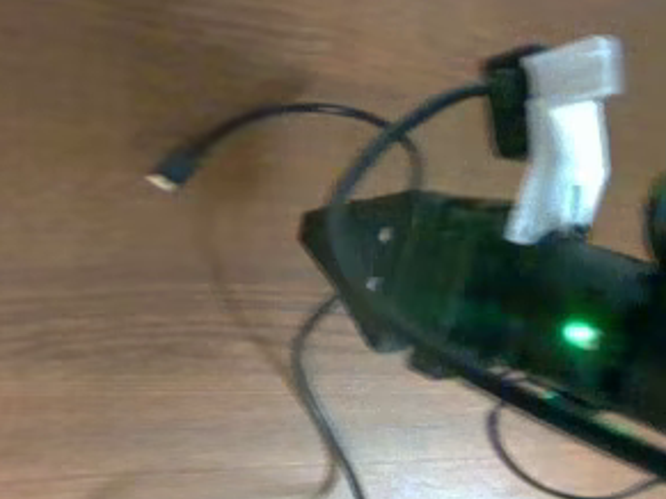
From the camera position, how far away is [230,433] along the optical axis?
0.415 m

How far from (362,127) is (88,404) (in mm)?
228

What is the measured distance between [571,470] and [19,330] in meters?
0.396

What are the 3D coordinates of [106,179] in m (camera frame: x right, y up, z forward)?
(-0.119, 0.036, 0.383)

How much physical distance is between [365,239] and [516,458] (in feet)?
0.964

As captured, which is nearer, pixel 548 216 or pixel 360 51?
pixel 548 216

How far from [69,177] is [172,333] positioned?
98 mm

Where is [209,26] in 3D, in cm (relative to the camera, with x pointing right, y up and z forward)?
(-6.9, 12.3, 41.2)

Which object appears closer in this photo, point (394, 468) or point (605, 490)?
point (394, 468)

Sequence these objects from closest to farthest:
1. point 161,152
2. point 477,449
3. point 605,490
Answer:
1. point 161,152
2. point 477,449
3. point 605,490

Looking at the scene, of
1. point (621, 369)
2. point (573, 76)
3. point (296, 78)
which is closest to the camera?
point (621, 369)

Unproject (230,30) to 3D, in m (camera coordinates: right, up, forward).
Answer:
(-0.058, 0.122, 0.418)

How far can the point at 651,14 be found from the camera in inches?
22.98

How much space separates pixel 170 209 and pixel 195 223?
0.053ft

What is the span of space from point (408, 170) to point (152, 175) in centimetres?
16.5

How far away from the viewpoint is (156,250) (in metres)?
0.396

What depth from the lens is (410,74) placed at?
0.477 metres

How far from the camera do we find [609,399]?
0.262m

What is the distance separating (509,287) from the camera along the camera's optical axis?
0.280 metres

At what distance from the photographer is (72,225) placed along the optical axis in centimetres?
37.4

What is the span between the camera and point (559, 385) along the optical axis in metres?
0.273

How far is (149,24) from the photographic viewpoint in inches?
15.57

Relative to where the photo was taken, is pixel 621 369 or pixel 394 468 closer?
pixel 621 369
